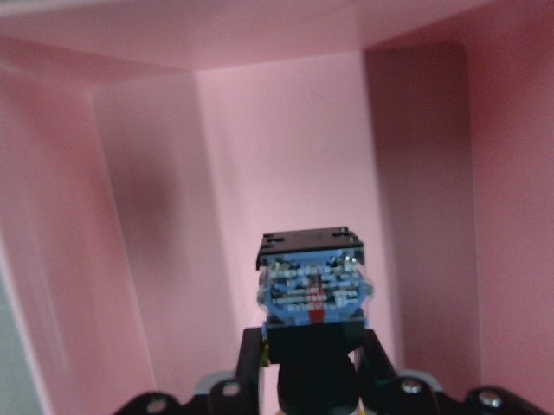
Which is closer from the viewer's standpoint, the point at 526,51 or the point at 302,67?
the point at 526,51

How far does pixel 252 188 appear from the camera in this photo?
0.778ft

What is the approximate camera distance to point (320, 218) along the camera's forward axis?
24.4 centimetres

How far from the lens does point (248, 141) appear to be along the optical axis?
0.23 meters

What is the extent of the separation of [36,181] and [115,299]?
8.3 centimetres

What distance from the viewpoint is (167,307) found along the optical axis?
241 mm

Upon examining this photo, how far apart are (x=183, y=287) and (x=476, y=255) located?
18.6cm

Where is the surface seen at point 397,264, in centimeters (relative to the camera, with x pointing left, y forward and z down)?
(-7.6, 25.3, 3.5)

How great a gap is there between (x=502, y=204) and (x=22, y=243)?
0.780 feet

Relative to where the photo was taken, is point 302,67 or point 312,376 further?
point 302,67

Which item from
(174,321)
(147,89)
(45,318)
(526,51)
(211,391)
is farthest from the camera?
(174,321)

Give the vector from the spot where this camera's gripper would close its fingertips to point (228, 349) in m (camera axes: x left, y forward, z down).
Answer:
(0.043, 0.089, 0.029)

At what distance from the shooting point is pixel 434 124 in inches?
9.50

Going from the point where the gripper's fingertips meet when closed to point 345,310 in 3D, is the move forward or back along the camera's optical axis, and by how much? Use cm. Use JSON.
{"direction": "back", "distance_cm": 3.2}

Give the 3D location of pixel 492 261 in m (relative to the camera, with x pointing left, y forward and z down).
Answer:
(-0.131, 0.246, 0.032)

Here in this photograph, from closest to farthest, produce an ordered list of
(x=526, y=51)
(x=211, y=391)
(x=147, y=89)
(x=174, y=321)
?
(x=211, y=391), (x=526, y=51), (x=147, y=89), (x=174, y=321)

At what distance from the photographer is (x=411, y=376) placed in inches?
4.60

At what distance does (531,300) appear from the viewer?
0.22 meters

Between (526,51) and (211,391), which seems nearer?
(211,391)

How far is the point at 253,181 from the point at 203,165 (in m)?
0.03

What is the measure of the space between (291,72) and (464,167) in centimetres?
12.1

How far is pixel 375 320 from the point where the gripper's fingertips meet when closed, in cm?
11.1

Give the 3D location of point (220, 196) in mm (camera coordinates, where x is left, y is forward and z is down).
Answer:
(34, 236, -7)

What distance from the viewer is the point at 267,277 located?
0.437 feet

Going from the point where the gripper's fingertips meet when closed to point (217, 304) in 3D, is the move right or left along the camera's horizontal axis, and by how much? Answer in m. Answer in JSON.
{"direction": "left", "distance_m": 0.049}

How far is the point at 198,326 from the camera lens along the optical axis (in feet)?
0.80
